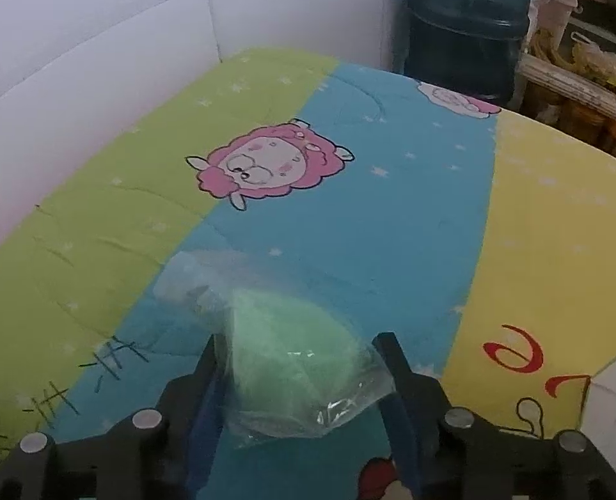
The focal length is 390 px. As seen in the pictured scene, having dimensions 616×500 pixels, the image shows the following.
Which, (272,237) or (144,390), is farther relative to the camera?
(272,237)

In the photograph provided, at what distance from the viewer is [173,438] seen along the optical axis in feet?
0.242

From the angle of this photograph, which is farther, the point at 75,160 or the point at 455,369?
the point at 75,160

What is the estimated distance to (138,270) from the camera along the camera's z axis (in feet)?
0.563

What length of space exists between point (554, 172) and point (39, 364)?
0.965 ft

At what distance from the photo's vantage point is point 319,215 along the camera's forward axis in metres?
0.187

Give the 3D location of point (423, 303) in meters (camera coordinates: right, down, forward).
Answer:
(0.047, 0.022, 0.154)

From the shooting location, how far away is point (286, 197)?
196mm

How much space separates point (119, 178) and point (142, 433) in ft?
0.607

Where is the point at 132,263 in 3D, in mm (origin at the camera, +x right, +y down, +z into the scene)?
(-83, 7, 174)

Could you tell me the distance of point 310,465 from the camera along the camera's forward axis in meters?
0.117

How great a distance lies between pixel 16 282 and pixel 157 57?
0.669ft

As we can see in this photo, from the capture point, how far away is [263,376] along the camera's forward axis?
101 millimetres

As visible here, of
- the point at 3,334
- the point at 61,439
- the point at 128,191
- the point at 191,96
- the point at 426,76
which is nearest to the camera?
the point at 61,439

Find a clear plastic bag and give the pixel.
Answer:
(283,358)

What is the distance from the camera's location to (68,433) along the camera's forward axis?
0.401 ft

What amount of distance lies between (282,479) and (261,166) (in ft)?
0.517

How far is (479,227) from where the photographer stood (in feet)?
0.580
